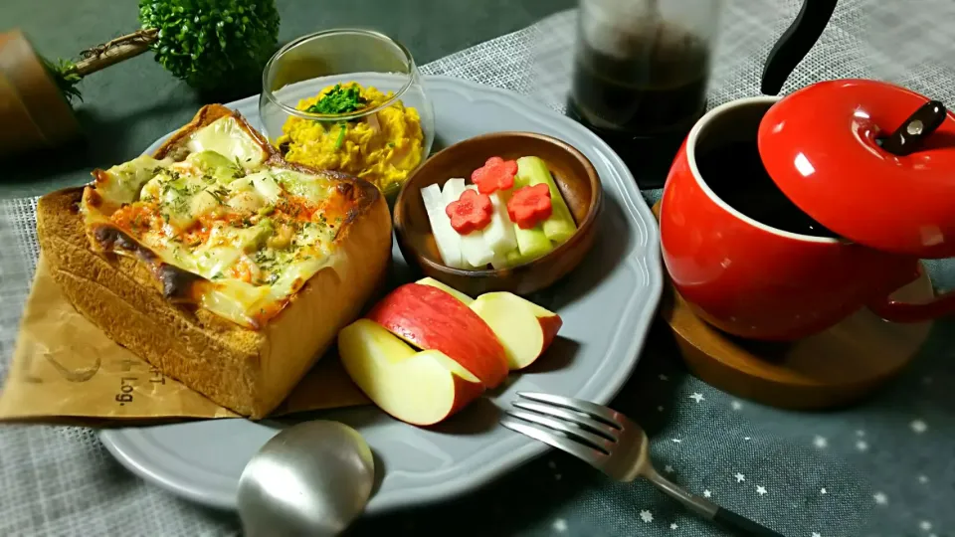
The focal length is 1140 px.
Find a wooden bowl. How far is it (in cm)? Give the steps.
Location: (474, 158)
Edges: (396, 230), (601, 194)
Size in pixels = sqrt((601 - 396)^2 + (230 - 194)^2) = 208 px
Physical size: about 9.6 cm
Distance from the camera = focal length * physical size / size in pixels = 1140 * 9.6 / 208 = 52.6 cm
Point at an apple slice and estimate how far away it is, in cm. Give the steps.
Location: (405, 375)
Edges: (338, 341), (465, 405)
Size in pixels = sqrt((465 - 338)^2 + (405 - 341)^2) = 142 px
Physical size: about 5.6 cm
Distance from the camera = focal length * physical size / size in pixels = 1140 * 5.6 / 142 = 45.0 cm
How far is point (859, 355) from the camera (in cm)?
45.5
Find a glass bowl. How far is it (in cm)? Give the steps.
Location: (348, 114)
Edges: (267, 65), (430, 146)
Size in pixels = sqrt((430 - 267)^2 + (146 - 65)^2) = 182 px
Physical size: about 9.0 cm
Distance from the camera = focal length * physical size / size in pixels = 1140 * 9.0 / 182 = 56.4 cm
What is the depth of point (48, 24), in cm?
70.6
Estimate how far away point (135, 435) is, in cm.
44.4
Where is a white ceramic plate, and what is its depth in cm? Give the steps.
Location: (471, 435)
Edges: (200, 502), (650, 212)
Size in pixels = sqrt((650 - 200)^2 + (502 - 212)^2) = 535 px
Physical size: about 21.6 cm
Distance from the camera = focal length * physical size / size in pixels = 1140 * 21.6 / 535 = 46.0 cm
